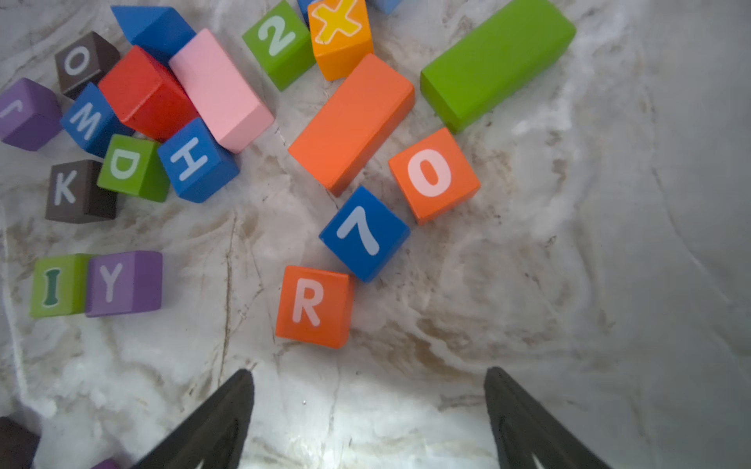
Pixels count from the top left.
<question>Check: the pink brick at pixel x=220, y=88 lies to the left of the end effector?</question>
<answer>yes</answer>
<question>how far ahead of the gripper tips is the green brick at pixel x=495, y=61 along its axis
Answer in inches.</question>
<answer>approximately 2.8 in</answer>
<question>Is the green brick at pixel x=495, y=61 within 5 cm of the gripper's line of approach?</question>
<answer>no</answer>
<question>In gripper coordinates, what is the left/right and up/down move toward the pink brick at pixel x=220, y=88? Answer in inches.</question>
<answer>left by 3.1 in / up by 3.5 in</answer>
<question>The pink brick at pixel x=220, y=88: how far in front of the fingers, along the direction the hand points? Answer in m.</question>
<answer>approximately 0.090 m</answer>
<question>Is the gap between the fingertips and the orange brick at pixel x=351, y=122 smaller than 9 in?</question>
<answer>yes</answer>
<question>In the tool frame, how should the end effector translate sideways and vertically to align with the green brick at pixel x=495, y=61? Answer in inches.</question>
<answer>right by 2.1 in / up by 3.9 in</answer>
